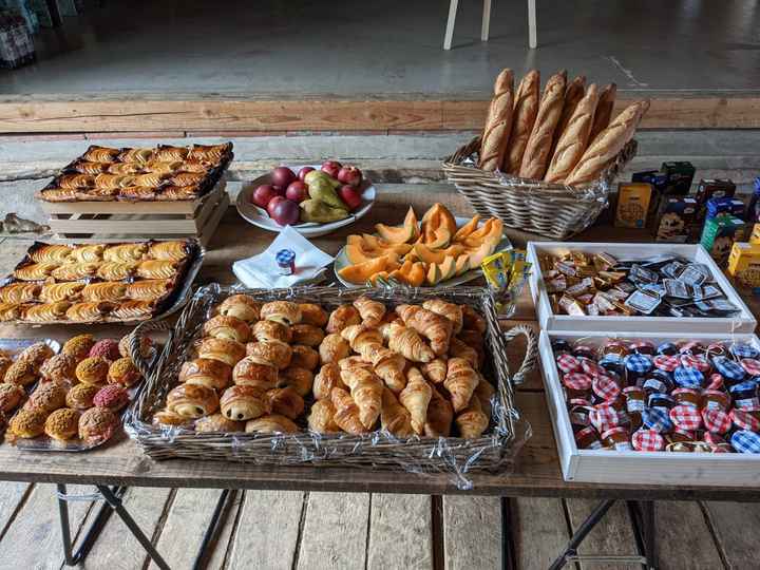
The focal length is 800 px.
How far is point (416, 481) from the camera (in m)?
1.154
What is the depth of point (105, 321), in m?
1.388
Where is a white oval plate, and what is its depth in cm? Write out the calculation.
Location: (447, 283)
Edges: (335, 270), (510, 247)
Size in the image = sqrt((510 - 335)^2 + (270 - 247)^2) = 177 px
True size ≈ 34.4 cm
Depth = focal length * true size / size in the image = 800 * 34.4 / 177 = 155.5 cm
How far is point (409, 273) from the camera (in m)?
1.476
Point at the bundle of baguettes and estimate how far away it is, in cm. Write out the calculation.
Location: (554, 128)
Edges: (485, 130), (637, 126)
Size in the image = sqrt((637 - 485)^2 + (130 - 126)^2) = 152 px
True size ≈ 30.6 cm
Depth = focal length * true size / size in the image = 800 * 30.6 / 152 = 161.1 cm
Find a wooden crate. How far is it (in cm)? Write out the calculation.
Location: (136, 219)
Edges: (48, 223), (223, 214)
Size in the image = sqrt((223 - 48)^2 + (223 - 214)^2) = 175 px
True size ≈ 36.7 cm
Depth = focal length * true size / size in the image = 800 * 36.7 / 175 = 167.8 cm
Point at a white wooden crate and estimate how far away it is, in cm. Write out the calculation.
Location: (634, 322)
Edges: (531, 278), (748, 309)
Size in the image = sqrt((748 - 531)^2 + (309 - 278)^2) = 219 px
True size ≈ 36.5 cm
Depth = focal length * true size / size in the image = 800 * 36.5 / 219 = 133.3 cm
